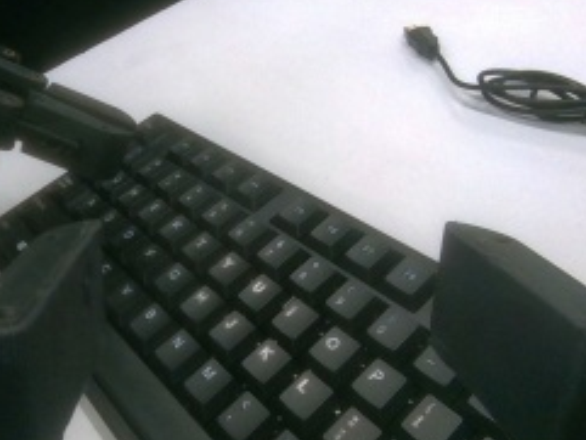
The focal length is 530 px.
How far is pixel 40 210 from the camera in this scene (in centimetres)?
26.4

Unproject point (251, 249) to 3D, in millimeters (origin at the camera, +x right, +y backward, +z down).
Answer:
(-18, -223, 12)

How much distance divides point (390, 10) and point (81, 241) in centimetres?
37.9

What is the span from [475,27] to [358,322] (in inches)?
10.43

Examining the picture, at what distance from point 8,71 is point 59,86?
2.1cm

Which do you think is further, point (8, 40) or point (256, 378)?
point (8, 40)

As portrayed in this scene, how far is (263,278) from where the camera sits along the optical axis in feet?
0.687

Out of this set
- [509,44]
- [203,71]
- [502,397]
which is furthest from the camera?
[203,71]

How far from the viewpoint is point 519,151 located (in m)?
0.278

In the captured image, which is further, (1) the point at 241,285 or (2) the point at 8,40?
(2) the point at 8,40

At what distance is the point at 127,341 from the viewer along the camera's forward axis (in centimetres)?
20.5

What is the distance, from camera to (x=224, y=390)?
17.9 centimetres

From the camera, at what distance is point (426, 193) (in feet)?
0.869

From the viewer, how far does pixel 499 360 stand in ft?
0.284

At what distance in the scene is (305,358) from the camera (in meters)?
0.185

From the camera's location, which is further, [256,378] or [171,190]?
[171,190]

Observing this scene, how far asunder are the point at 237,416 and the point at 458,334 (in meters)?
0.098

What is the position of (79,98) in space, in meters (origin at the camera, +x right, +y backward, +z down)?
(-0.091, -0.214, -0.052)

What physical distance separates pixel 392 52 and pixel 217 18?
16.8 centimetres

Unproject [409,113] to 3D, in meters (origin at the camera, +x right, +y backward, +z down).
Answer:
(0.065, -0.314, -0.061)

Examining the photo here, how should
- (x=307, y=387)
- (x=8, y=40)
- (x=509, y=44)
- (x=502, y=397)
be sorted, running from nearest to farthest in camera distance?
(x=502, y=397) < (x=307, y=387) < (x=509, y=44) < (x=8, y=40)

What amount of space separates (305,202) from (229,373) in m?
0.083

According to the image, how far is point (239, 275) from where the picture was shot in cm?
21.2
